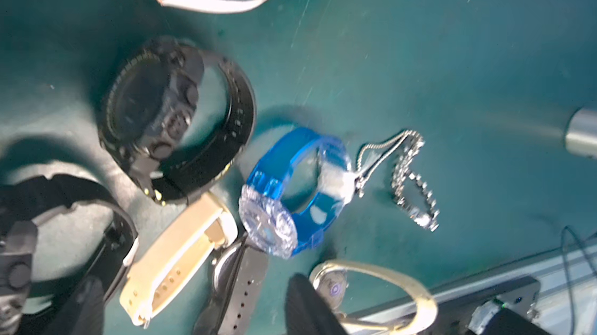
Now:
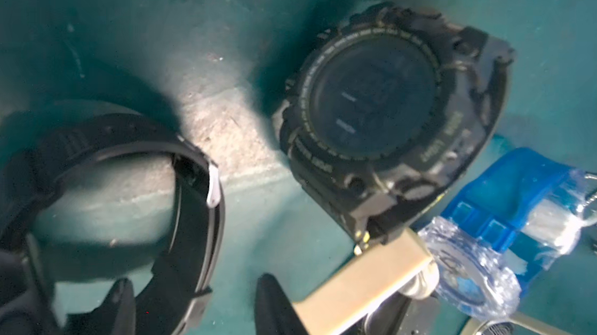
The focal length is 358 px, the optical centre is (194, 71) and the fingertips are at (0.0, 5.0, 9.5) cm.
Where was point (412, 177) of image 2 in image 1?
[154, 142]
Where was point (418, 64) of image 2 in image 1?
[160, 73]
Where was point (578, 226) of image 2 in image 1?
[351, 179]
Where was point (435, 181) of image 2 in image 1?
[168, 142]
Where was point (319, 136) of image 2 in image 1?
[114, 129]
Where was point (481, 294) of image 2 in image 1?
[274, 236]
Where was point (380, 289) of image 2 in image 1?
[188, 238]
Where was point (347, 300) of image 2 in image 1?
[166, 251]
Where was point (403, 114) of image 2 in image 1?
[151, 105]
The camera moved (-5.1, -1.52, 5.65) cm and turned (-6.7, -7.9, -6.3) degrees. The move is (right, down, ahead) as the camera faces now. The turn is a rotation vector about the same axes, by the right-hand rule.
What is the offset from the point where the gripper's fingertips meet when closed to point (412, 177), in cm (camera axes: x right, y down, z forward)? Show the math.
Match in image 1: (154, 142)
Lens distortion: small
With the camera's turn undone = (154, 142) rotated by (6.7, 7.9, 6.3) degrees = (199, 97)
Shift in x = 199 - 412 = -213 px
Pixels from centre = 199 - 194 = 5 px
Depth = (focal length * move right - pixels from centre * move ahead) / shift = (358 * (-5.1) - 5 * 5.65) / (-213) = (-1825.8 - 28.25) / (-213) = -1854.05 / (-213) = 8.7 cm
Right of the camera ~ 5.3 cm
Down from the camera ~ 2.4 cm
Offset = (right, down, depth) - fingertips = (5.3, 2.4, 8.7) - (0.0, 5.0, 9.5) = (5.3, -2.6, -0.8) cm
Between the fingers? no
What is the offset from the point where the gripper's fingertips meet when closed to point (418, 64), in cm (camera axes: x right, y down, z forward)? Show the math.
Match in image 1: (160, 73)
Lens distortion: small
With the camera's turn undone = (160, 73) rotated by (6.7, 7.9, 6.3) degrees = (212, 30)
Shift in x = 212 - 418 = -206 px
Pixels from centre = 212 - 194 = 18 px
Depth = (focal length * move right - pixels from centre * move ahead) / shift = (358 * (-5.1) - 18 * 5.65) / (-206) = (-1825.8 - 101.7) / (-206) = -1927.5 / (-206) = 9.4 cm
Right of the camera = (x - centre x) * depth / focal length = (418 - 194) * 9.4 / 358 = 5.9 cm
Down from the camera = (y - centre y) * depth / focal length = (64 - 71) * 9.4 / 358 = -0.2 cm
Offset = (right, down, depth) - fingertips = (5.9, -0.2, 9.4) - (0.0, 5.0, 9.5) = (5.9, -5.2, -0.1) cm
Between the fingers? no
